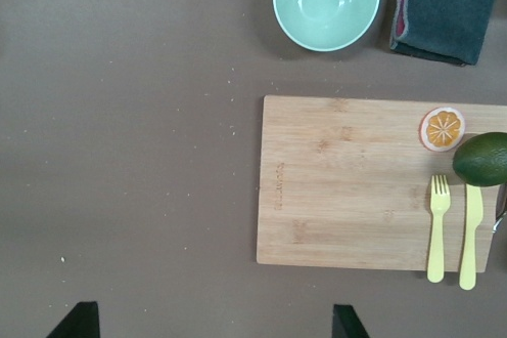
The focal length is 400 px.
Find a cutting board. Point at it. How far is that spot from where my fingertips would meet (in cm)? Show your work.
Where the fingertips would meet: at (219, 313), depth ~ 16.4 cm
Cutting board: at (347, 172), depth ~ 53.0 cm
Forward = object depth - fingertip depth = 53.0 - 16.4 = 36.6 cm
Right of the fingertips ~ 14.6 cm
Down from the fingertips ~ -5.6 cm
Distance = sqrt(forward**2 + right**2 + down**2) = sqrt(36.6**2 + 14.6**2 + (-5.6)**2) = 39.8 cm
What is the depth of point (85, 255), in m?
0.590
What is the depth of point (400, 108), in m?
0.506
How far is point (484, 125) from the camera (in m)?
0.508
